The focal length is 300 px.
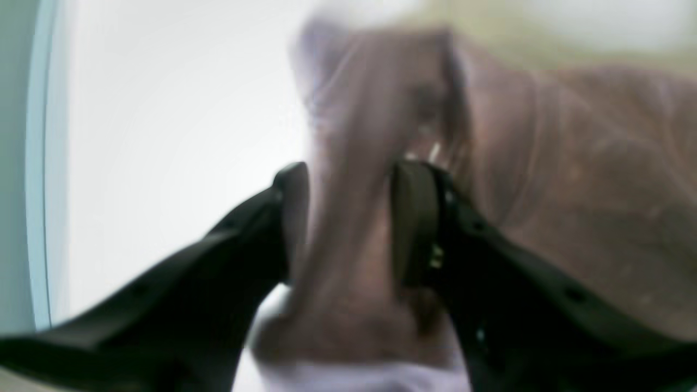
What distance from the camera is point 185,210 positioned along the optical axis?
0.741ft

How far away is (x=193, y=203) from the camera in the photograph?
0.727 ft

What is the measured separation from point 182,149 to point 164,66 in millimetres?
61

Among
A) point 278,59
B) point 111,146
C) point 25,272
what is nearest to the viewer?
point 278,59

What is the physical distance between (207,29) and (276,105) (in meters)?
0.08

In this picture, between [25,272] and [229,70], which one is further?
[25,272]

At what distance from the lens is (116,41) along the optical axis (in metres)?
0.23

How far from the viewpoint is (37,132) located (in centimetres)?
30.2

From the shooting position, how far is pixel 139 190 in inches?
9.62

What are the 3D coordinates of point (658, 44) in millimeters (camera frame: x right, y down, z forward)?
(128, -65, 122)

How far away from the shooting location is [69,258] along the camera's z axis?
1.028 ft

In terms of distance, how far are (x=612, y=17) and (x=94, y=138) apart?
0.37 meters

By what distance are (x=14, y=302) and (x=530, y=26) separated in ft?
2.00

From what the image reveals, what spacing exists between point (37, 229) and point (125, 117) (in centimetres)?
23.3

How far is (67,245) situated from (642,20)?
0.49 metres

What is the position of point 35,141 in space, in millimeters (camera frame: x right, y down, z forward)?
(-338, -61, 306)

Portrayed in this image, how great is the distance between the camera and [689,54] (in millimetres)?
116

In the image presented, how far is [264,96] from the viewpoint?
0.607ft

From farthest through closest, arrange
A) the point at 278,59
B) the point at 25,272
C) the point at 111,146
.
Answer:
the point at 25,272, the point at 111,146, the point at 278,59

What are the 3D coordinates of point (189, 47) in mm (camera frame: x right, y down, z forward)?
(-114, -105, 203)

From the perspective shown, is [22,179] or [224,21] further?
[22,179]

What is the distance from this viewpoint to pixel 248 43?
18.6cm
